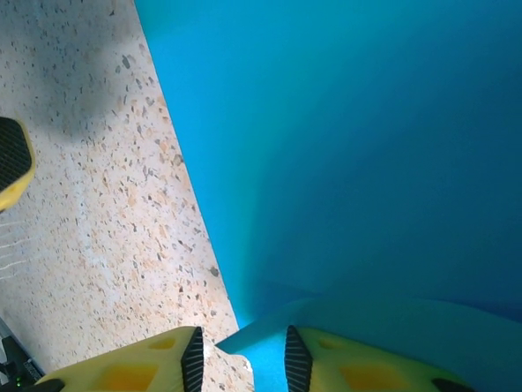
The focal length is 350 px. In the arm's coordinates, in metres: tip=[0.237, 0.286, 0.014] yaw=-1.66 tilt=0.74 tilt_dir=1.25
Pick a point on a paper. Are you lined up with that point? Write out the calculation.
Paper: pixel (354, 150)
Going straight down, the gripper lands at: (256, 336)
Offset right in the image ~ 0.022 m
Offset up in the image ~ 0.052 m
Image right, in the arm's axes = (cos(yaw), sin(yaw)) = (cos(-1.66), sin(-1.66)) = (-0.089, -0.996)
Image up, in the arm's axes = (-sin(yaw), cos(yaw)) = (0.996, -0.089)
Move = offset right * image right + offset up * image up = 0.022 * (-0.089, -0.996) + 0.052 * (0.996, -0.089) = (0.050, -0.027) m
New position = tip + move = (0.237, 0.286) + (0.050, -0.027) = (0.287, 0.259) m
Distance to move = sqrt(0.050**2 + (-0.027)**2) = 0.057 m
Lined up (within 0.02 m)? 0.057 >= 0.02, so no
